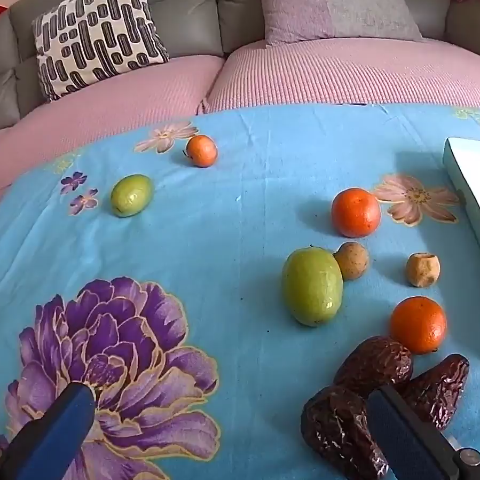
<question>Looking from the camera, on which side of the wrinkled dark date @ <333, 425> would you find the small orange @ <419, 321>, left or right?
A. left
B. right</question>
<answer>B</answer>
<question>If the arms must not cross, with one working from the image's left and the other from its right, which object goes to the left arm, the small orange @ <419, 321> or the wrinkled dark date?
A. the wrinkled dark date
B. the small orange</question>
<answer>A</answer>
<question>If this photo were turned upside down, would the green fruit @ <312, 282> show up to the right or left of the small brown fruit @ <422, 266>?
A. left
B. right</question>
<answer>B</answer>
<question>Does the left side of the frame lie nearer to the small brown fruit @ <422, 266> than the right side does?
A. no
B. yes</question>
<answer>A</answer>
